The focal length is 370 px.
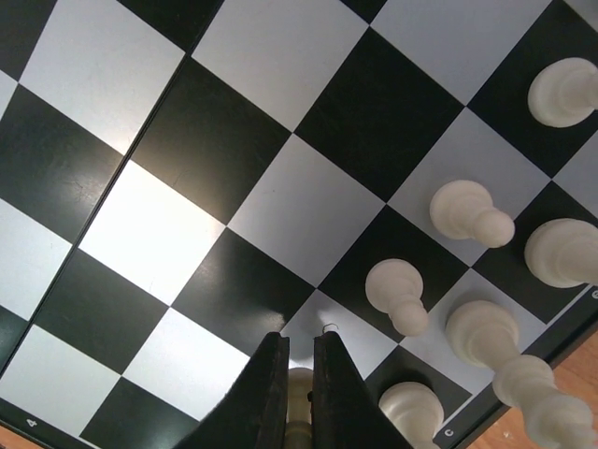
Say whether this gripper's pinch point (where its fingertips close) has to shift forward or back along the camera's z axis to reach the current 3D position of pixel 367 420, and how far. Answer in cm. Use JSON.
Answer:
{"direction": "back", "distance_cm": 4.0}

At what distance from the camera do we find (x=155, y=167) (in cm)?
9.8

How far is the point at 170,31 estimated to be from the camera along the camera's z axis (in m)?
0.09

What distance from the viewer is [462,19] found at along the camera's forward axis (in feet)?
0.29

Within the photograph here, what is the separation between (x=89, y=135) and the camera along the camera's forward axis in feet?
0.32

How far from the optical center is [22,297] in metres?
0.11

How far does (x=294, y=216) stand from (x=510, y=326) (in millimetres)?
67

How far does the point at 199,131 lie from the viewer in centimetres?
9.6

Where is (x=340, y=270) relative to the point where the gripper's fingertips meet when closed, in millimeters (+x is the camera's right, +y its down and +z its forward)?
(11, -20, 10)

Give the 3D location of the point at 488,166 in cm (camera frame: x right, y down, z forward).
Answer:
(5.0, -1.5, 9.7)

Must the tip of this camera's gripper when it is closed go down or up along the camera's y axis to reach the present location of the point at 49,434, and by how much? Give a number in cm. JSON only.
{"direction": "down", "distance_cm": 3.9}

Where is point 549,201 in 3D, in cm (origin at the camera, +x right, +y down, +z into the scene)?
(6.8, -0.6, 9.9)

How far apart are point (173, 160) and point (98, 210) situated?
0.03 meters

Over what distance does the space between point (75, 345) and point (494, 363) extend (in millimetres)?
123

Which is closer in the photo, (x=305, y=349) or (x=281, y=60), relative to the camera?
(x=281, y=60)

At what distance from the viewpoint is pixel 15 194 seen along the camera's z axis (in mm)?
101

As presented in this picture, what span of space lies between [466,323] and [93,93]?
11.8cm

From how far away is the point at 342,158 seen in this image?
0.10m

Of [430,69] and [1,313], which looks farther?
[1,313]

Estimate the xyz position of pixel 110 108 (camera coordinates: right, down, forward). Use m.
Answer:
(-0.049, -0.030, 0.094)

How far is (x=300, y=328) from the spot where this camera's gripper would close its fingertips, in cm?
1.6

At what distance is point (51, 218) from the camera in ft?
0.34

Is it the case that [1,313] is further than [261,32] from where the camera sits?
Yes

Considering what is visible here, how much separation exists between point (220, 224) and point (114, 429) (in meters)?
0.08

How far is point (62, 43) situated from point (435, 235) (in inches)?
4.30
